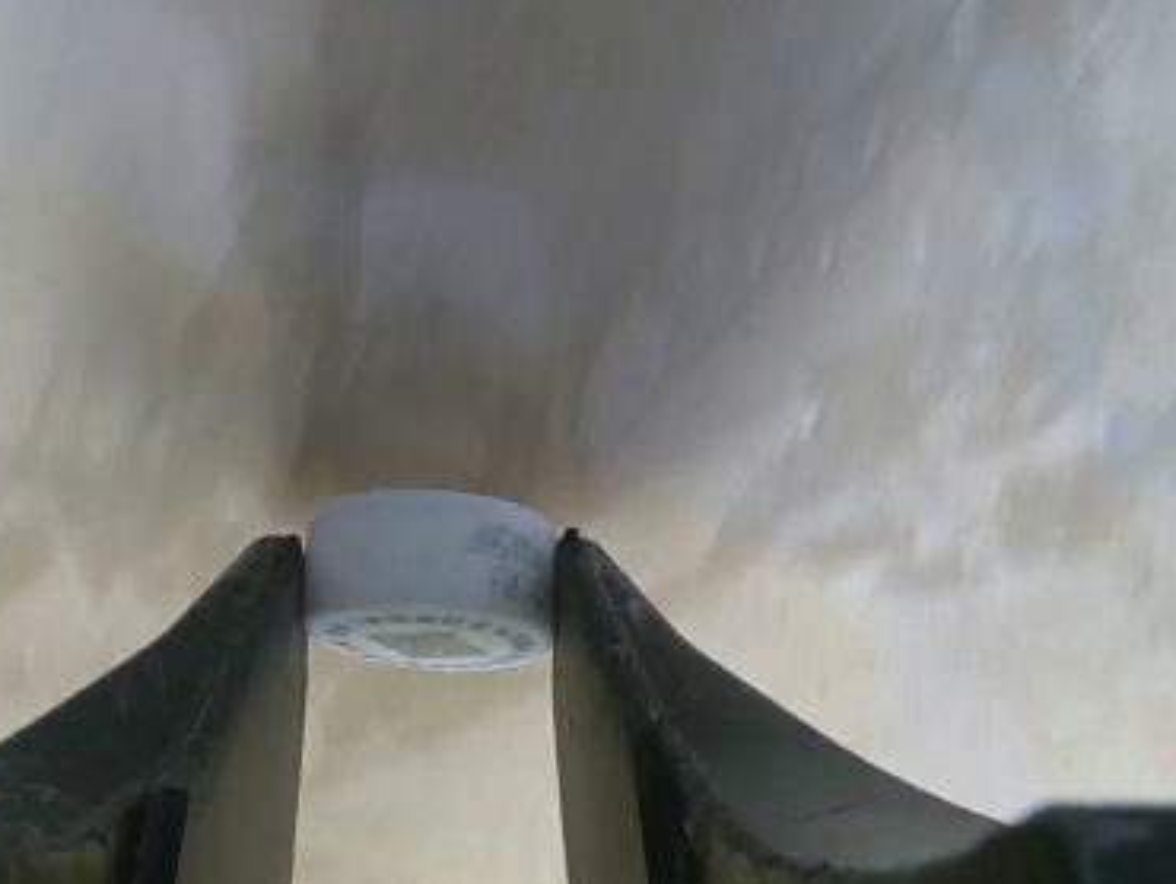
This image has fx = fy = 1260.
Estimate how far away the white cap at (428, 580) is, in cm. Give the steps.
Real span: about 2.7 cm
Endpoints: (306, 580), (551, 580)
Apparent span = 551 - 306 = 245 px
Depth = focal length * real span / apparent span = 1260 * 2.7 / 245 = 13.9 cm
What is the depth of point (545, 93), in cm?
11.5
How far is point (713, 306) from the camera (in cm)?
13.2
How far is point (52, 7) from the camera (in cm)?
11.0
